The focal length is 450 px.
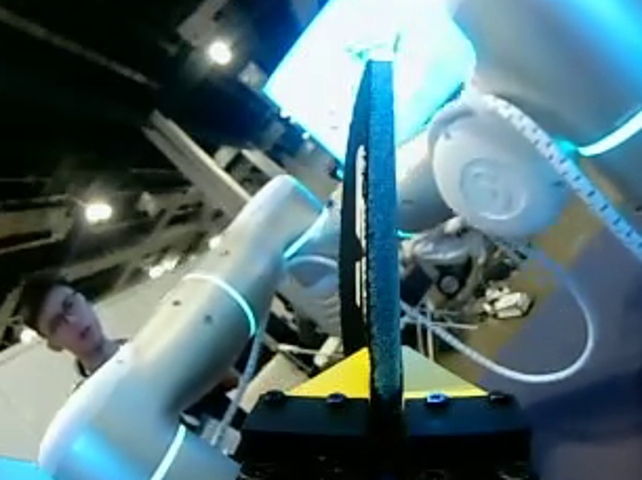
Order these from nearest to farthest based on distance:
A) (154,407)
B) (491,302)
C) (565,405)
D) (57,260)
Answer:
1. (154,407)
2. (565,405)
3. (491,302)
4. (57,260)

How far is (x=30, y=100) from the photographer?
4393 millimetres

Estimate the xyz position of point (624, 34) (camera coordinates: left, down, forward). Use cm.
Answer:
(-12.9, -8.7, 14.3)

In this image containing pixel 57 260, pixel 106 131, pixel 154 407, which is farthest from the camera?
pixel 57 260

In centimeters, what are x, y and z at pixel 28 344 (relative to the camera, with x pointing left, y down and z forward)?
(356.2, 134.1, 441.4)

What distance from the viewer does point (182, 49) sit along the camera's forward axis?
5.772 m

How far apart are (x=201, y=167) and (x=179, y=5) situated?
91.94 inches

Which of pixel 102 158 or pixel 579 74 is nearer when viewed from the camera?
pixel 579 74

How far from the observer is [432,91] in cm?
165.3

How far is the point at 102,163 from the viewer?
619.9cm

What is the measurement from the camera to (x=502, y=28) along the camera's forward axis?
0.571ft

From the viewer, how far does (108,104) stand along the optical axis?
17.880ft

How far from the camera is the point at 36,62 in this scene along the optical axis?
4202 mm

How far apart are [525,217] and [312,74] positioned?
167.1cm

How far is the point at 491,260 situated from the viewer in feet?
10.340

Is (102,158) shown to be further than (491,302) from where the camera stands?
Yes

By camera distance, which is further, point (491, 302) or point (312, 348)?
point (312, 348)

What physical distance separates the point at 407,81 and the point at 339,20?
1.235ft

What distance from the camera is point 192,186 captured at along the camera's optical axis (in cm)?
706.0

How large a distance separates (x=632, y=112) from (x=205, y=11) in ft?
20.962

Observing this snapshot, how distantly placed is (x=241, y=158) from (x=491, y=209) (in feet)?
23.398

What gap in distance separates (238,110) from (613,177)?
733.6 cm

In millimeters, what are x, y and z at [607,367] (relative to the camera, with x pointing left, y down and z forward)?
(-438, 217, 575)
